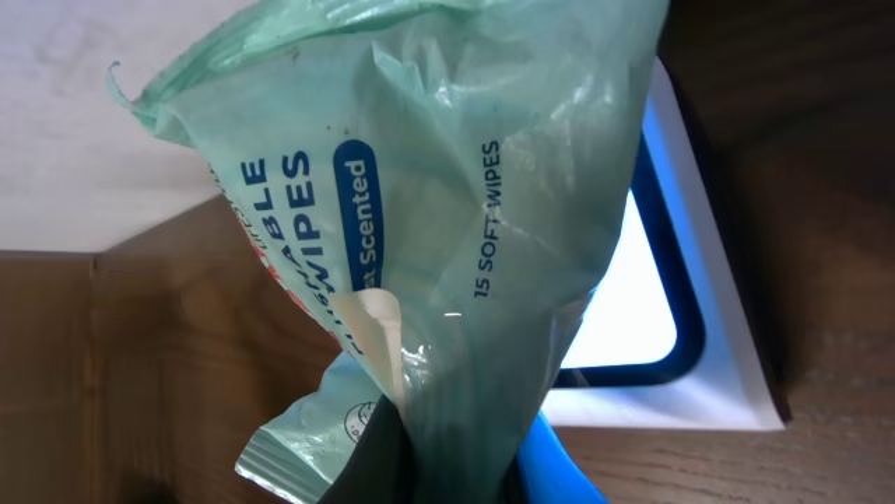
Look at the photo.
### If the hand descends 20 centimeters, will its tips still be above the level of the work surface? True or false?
false

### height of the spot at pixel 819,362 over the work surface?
0.0 centimeters

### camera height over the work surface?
18.1 centimeters

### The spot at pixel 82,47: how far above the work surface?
14.1 centimeters

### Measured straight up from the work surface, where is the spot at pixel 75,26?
14.5 centimeters

